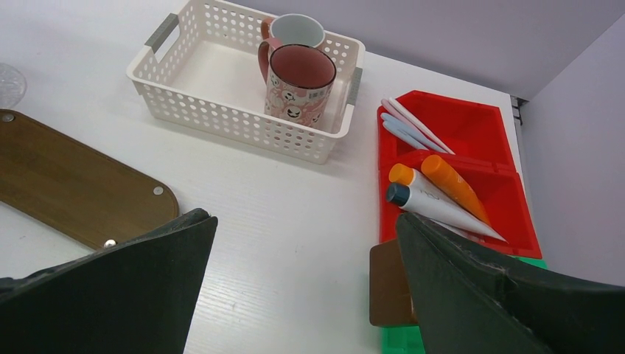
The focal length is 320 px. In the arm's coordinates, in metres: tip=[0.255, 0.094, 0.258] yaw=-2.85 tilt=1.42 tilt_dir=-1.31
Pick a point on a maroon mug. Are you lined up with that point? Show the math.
Maroon mug: at (298, 84)
Spot straight below the gripper: (273, 304)
Offset right in the picture ≈ 0.010 m
Offset up in the picture ≈ 0.232 m
Picture right, in the arm's axes = (cos(yaw), sin(yaw)) = (cos(-2.85), sin(-2.85)) = (-0.958, -0.287)
Picture up, in the arm's axes = (-sin(yaw), cos(yaw)) = (0.287, -0.958)
Move = offset right × picture right + offset up × picture up = 0.010 × (-0.958, -0.287) + 0.232 × (0.287, -0.958) = (0.057, -0.225) m
New position = tip + move = (0.255, 0.094) + (0.057, -0.225) = (0.312, -0.131) m
Distance to move = √(0.057² + (-0.225)²) = 0.232 m
Lined up (within 0.02 m)? 0.232 ≥ 0.02, so no
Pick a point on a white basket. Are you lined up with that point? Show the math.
White basket: at (222, 119)
Spot straight below the gripper: (273, 304)
Offset right in the picture ≈ -0.086 m
Offset up in the picture ≈ 0.226 m
Picture right, in the arm's axes = (cos(yaw), sin(yaw)) = (cos(-2.85), sin(-2.85)) = (-0.958, -0.287)
Picture up, in the arm's axes = (-sin(yaw), cos(yaw)) = (0.287, -0.958)
Move = offset right × picture right + offset up × picture up = -0.086 × (-0.958, -0.287) + 0.226 × (0.287, -0.958) = (0.147, -0.192) m
New position = tip + move = (0.255, 0.094) + (0.147, -0.192) = (0.402, -0.098) m
Distance to move = √(0.147² + (-0.192)²) = 0.242 m
Lined up (within 0.02 m)? 0.242 ≥ 0.02, so no
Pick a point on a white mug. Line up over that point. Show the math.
White mug: at (295, 30)
Spot straight below the gripper: (273, 304)
Offset right in the picture ≈ 0.004 m
Offset up in the picture ≈ 0.366 m
Picture right, in the arm's axes = (cos(yaw), sin(yaw)) = (cos(-2.85), sin(-2.85)) = (-0.958, -0.287)
Picture up, in the arm's axes = (-sin(yaw), cos(yaw)) = (0.287, -0.958)
Move = offset right × picture right + offset up × picture up = 0.004 × (-0.958, -0.287) + 0.366 × (0.287, -0.958) = (0.101, -0.352) m
New position = tip + move = (0.255, 0.094) + (0.101, -0.352) = (0.356, -0.258) m
Distance to move = √(0.101² + (-0.352)²) = 0.366 m
Lined up already (within 0.02 m)? 0.366 ≥ 0.02, so no
